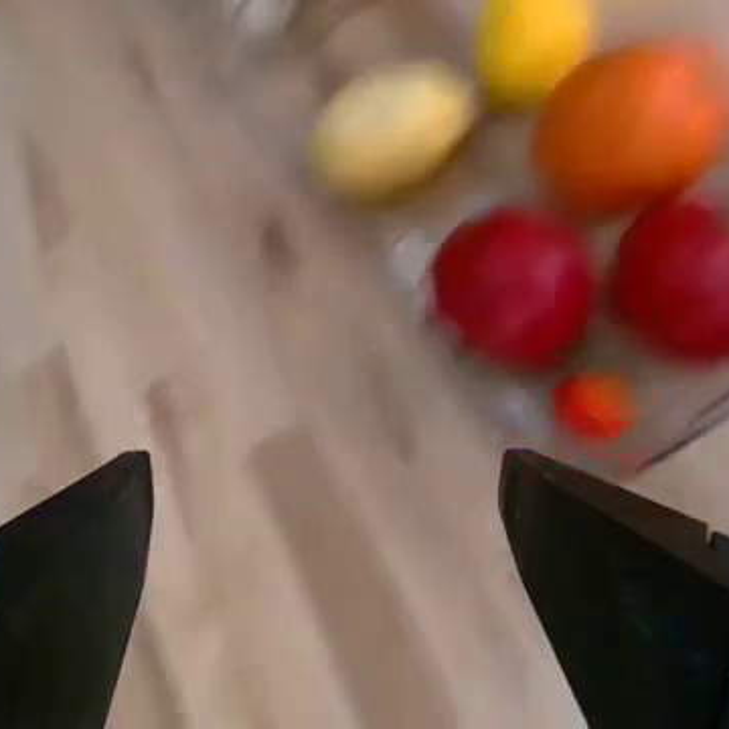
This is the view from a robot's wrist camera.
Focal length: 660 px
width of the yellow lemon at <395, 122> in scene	8.0 centimetres
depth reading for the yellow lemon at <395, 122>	31.1 centimetres
